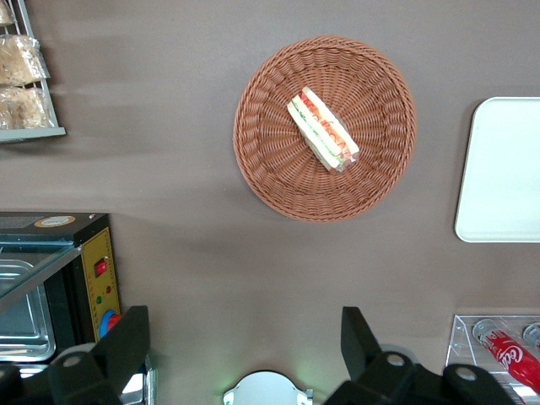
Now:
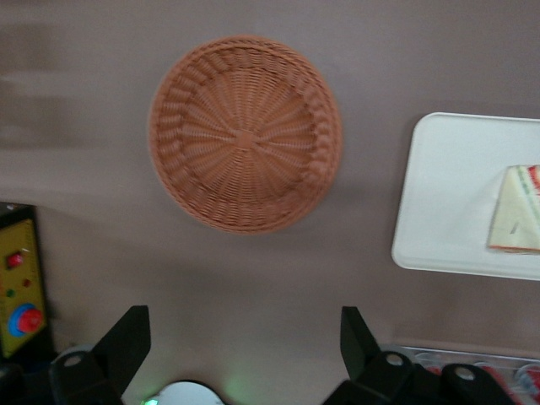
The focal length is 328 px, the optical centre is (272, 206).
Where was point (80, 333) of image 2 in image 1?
[155, 335]
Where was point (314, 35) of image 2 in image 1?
[381, 32]
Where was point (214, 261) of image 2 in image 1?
[288, 253]
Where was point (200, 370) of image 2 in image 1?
[274, 359]
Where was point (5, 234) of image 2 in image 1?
[92, 243]
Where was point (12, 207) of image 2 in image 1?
[92, 217]
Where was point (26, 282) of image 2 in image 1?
[108, 288]
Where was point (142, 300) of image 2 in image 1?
[217, 297]
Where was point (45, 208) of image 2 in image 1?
[119, 215]
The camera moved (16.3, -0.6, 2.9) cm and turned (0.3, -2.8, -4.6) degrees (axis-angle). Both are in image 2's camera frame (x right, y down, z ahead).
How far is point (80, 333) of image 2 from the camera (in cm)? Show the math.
Same point in image 1: (155, 335)
Lens distortion: small
With the camera's turn undone = (155, 335) rotated by (-0.3, 2.8, 4.6) degrees = (163, 326)
Parallax in x = 163 - 80 = 83 px
Pixels from centre = 163 - 272 = -109 px
Depth = (focal length × move right - pixels from centre × move ahead) / parallax = (328 × 16.3 - (-109) × 2.9) / 83 = (5346.4 - (-316.1)) / 83 = 5662.5 / 83 = 68.2 cm
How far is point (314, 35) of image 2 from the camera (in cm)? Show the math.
Same point in image 1: (381, 32)
Lens distortion: small
With the camera's turn undone = (381, 32) rotated by (-0.3, 2.8, 4.6) degrees = (413, 41)
Parallax in x = 413 - 314 = 99 px
Pixels from centre = 413 - 272 = 141 px
Depth = (focal length × move right - pixels from centre × move ahead) / parallax = (328 × 16.3 - 141 × 2.9) / 99 = (5346.4 - 408.9) / 99 = 4937.5 / 99 = 49.9 cm
